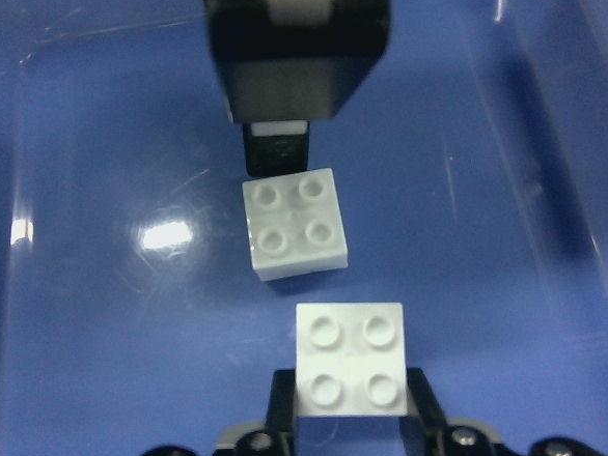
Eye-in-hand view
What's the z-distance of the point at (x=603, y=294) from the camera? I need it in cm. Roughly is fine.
16cm
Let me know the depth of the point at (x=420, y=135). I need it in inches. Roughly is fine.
7in
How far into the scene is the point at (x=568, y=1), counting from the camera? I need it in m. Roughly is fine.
0.18m
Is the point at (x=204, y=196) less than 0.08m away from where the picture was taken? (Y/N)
N
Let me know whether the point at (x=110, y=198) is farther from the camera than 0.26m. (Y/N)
N
